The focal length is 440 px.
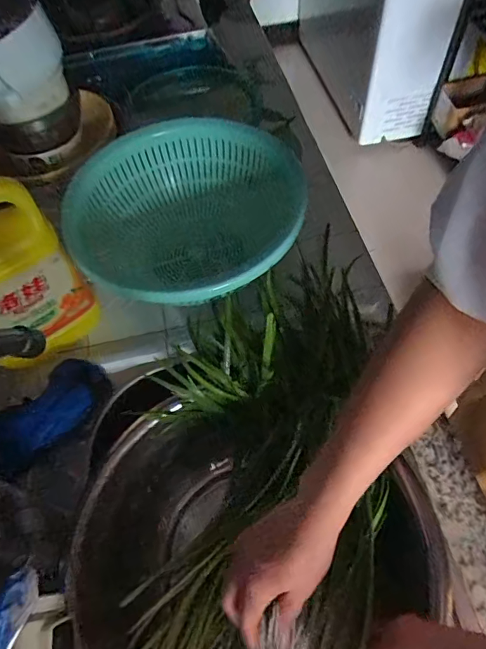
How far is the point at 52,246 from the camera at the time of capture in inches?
17.60

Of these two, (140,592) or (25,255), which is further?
(140,592)

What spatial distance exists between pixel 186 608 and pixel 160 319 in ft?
1.066

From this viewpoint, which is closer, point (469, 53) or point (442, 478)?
point (442, 478)

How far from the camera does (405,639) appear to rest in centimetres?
34.3

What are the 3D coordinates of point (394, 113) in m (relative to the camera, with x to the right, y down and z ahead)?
(0.602, -0.839, 1.768)

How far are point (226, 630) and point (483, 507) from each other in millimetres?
284

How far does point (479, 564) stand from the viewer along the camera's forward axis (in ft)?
1.364

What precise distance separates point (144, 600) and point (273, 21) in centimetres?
231.2

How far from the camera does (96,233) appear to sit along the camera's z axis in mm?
567

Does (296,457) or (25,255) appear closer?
(25,255)

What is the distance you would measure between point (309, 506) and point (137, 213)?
44.5 centimetres

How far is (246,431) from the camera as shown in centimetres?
52.7

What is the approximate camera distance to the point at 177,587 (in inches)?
18.33

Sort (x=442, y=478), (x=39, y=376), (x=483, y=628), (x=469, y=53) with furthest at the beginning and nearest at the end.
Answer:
1. (x=469, y=53)
2. (x=39, y=376)
3. (x=442, y=478)
4. (x=483, y=628)

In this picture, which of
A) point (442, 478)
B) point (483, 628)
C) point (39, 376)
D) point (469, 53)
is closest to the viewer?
point (483, 628)

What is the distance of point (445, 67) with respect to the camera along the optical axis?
1687mm

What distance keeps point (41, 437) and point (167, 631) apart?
0.232 meters

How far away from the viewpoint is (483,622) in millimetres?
395

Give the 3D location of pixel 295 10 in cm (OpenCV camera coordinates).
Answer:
(27.3, -161.8, 229.2)

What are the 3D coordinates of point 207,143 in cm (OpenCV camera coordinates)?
(-4.9, -25.0, 61.3)

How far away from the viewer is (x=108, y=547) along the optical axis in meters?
0.480

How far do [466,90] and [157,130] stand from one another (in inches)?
62.59
